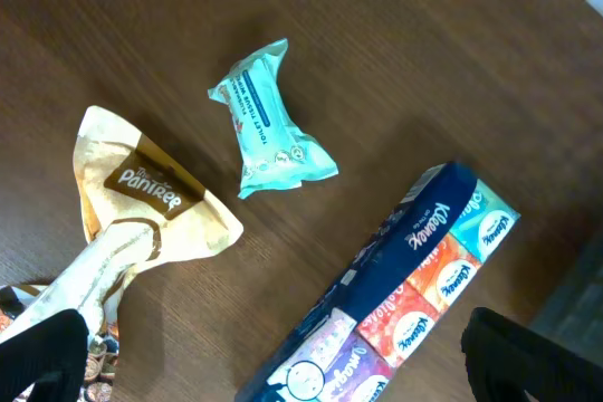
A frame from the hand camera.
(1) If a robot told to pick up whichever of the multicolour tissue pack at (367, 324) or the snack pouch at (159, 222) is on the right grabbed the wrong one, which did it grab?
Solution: The snack pouch.
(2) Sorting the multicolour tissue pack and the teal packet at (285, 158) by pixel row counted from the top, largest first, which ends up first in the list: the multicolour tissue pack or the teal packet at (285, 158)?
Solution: The multicolour tissue pack.
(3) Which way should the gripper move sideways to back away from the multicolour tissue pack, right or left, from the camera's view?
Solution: Left.
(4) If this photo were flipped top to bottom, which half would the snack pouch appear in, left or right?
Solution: Left.
